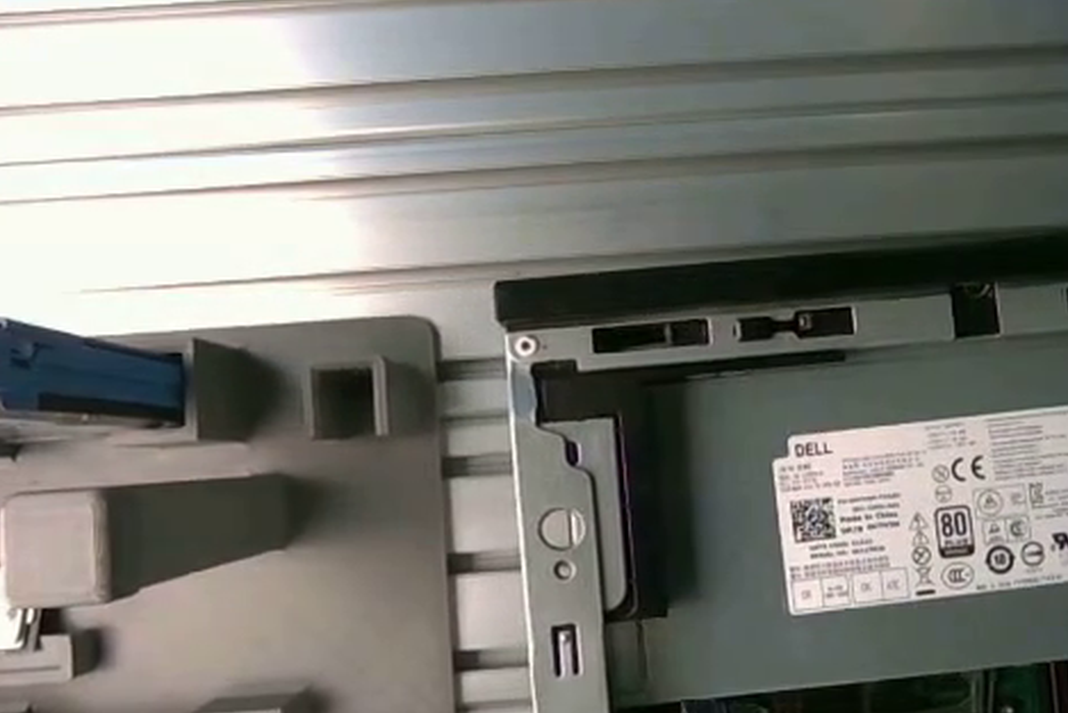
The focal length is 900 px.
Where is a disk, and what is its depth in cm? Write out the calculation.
Pixel: (46, 374)
Opposite edges: (56, 413), (61, 334)
Size in the image = √((61 − 56)² + (413 − 334)²) = 79 px
True size ≈ 2.3 cm
Distance = focal length × true size ÷ size in the image = 900 × 2.3 ÷ 79 = 26.2 cm
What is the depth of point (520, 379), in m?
0.205
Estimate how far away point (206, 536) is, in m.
0.293
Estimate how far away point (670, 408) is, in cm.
21.5
